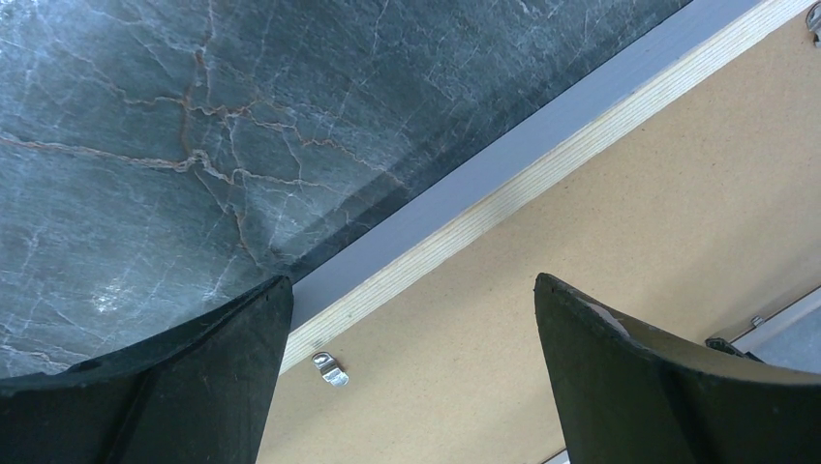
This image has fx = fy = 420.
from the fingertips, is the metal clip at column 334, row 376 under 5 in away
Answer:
yes
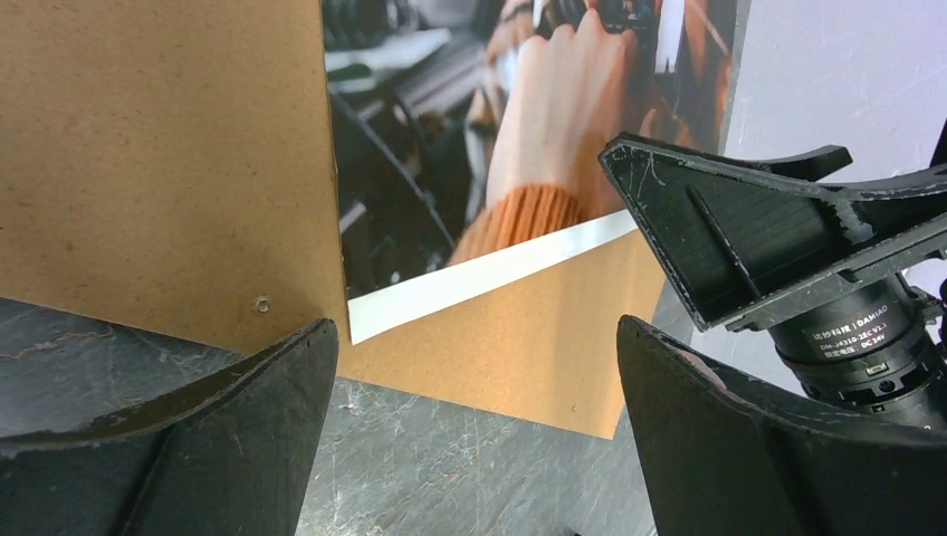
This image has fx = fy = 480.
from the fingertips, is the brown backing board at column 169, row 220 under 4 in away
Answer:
yes
